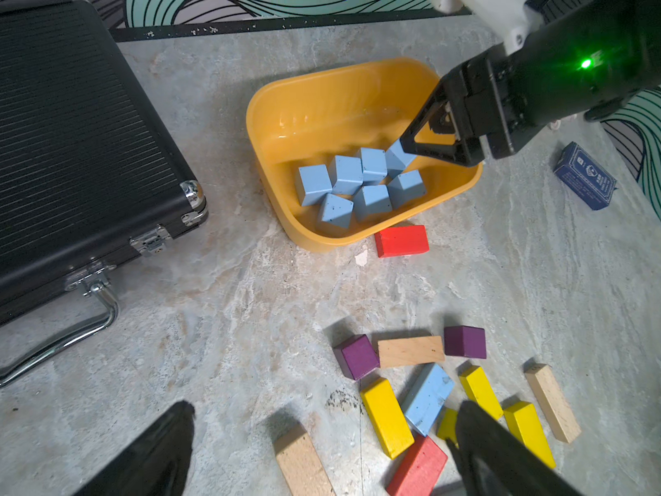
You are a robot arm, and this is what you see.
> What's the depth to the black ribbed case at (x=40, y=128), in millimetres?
About 202 millimetres.
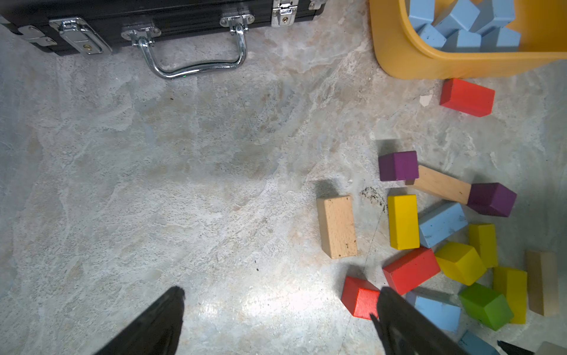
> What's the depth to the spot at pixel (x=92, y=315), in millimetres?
About 209 millimetres.
